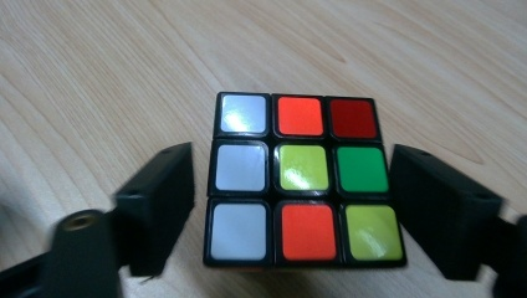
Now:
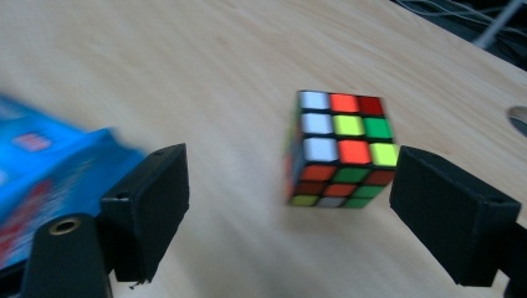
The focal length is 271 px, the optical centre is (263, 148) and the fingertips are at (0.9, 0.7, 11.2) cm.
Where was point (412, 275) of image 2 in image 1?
out of view
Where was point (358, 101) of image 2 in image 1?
[326, 110]
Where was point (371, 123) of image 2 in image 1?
[345, 160]
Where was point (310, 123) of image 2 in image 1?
[225, 167]
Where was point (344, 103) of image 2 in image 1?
[299, 117]
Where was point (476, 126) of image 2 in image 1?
[523, 115]
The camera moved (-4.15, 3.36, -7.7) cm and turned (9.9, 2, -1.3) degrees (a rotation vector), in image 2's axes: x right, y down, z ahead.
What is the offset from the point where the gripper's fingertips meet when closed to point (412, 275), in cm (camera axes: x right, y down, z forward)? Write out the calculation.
Match in image 1: out of view, so can't triangulate
Depth ≈ 16.9 cm
Right of the camera = (x - centre x) · depth / focal length = (412 - 263) · 16.9 / 271 = 9.3 cm
Down from the camera = (y - centre y) · depth / focal length = (275 - 148) · 16.9 / 271 = 7.9 cm
From the fingertips = (right, down, depth) - fingertips = (9.3, 7.9, 16.9) - (0.9, 0.7, 11.2) = (8.4, 7.2, 5.7) cm
Between the fingers? no
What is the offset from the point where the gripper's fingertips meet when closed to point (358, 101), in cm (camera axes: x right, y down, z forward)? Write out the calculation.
Match in image 1: (326, 110)
Lens distortion: small
Corrected for the turn = (326, 110) rotated by (-9.9, -2, 1.3) degrees = (316, 158)
Parallax in y = 158 - 101 = 57 px
Pixels from centre = 158 - 148 = 10 px
Depth = (focal length · move down - pixels from centre · move ahead) / parallax = (271 · 3.36 - 10 · (-7.7)) / 57 = (910.56 - (-77)) / 57 = 987.56 / 57 = 17.3 cm
Right of the camera = (x - centre x) · depth / focal length = (358 - 263) · 17.3 / 271 = 6.1 cm
Down from the camera = (y - centre y) · depth / focal length = (101 - 148) · 17.3 / 271 = -3.0 cm
From the fingertips = (right, down, depth) - fingertips = (6.1, -3.0, 17.3) - (0.9, 0.7, 11.2) = (5.2, -3.7, 6.1) cm
Between the fingers? no
